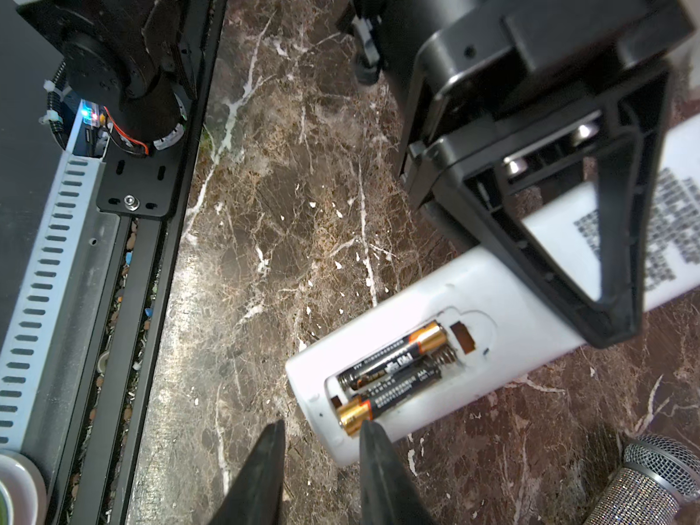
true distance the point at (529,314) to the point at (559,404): 28.6 centimetres.
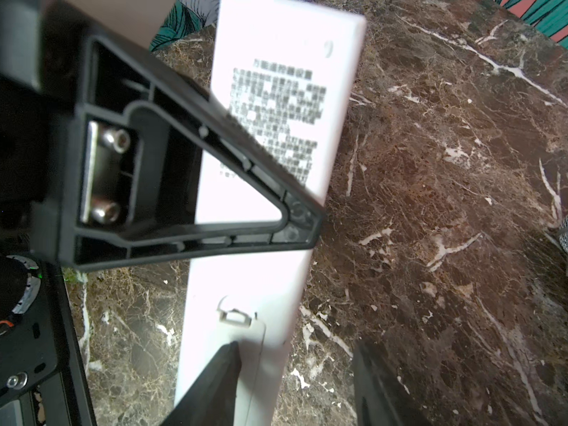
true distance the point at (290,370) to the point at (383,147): 25.9 centimetres.
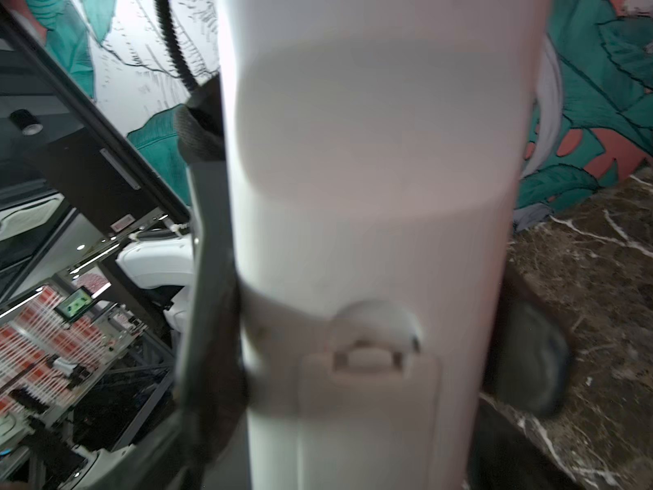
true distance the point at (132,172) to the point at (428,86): 73.6 centimetres.
